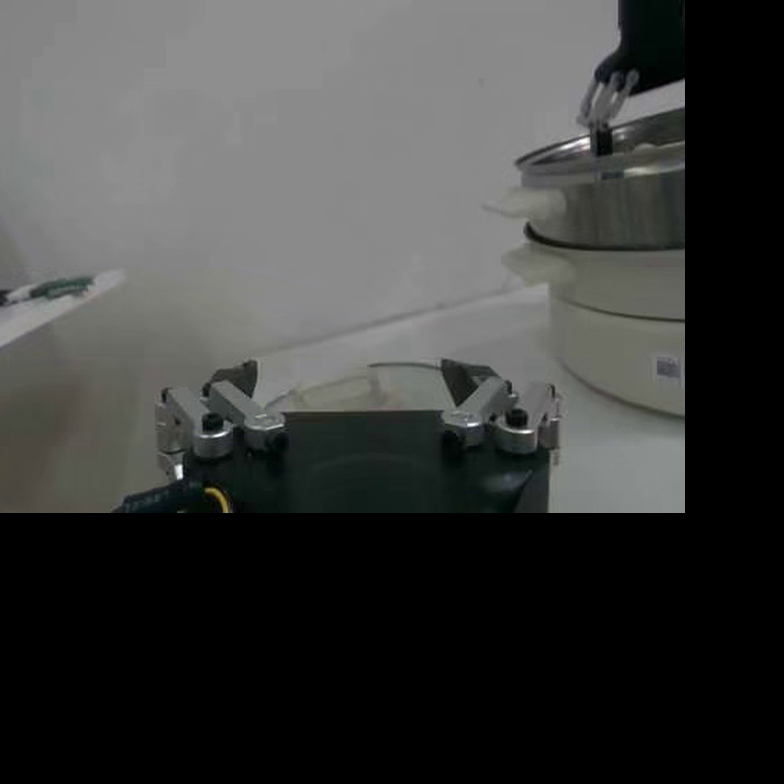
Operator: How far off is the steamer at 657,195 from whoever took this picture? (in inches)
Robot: 12.6 in.
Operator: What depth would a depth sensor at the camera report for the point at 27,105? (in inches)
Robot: 26.8 in.
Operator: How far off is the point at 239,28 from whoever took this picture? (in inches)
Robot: 25.9 in.
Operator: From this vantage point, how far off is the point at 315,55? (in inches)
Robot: 26.2 in.
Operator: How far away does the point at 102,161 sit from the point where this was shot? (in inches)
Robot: 27.5 in.
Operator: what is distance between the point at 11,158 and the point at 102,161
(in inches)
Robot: 5.8 in.
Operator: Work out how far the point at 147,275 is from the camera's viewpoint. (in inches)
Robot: 29.1 in.
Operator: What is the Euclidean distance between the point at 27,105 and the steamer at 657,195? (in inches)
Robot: 31.9 in.
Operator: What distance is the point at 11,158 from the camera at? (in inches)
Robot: 27.5 in.
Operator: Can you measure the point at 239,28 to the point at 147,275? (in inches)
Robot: 16.0 in.
